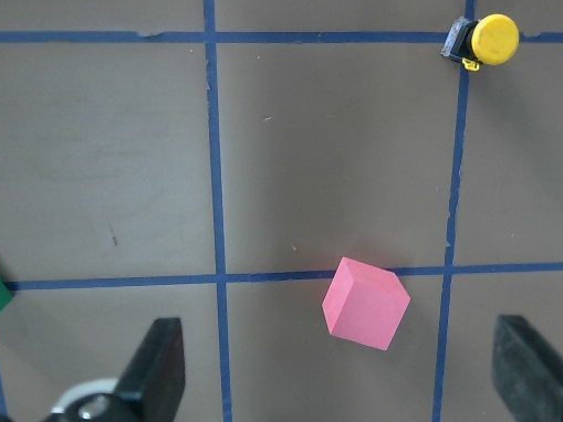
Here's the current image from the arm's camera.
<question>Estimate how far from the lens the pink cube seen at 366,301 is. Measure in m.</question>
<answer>Approx. 0.477 m</answer>
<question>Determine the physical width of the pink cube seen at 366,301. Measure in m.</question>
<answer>Approx. 0.080 m</answer>
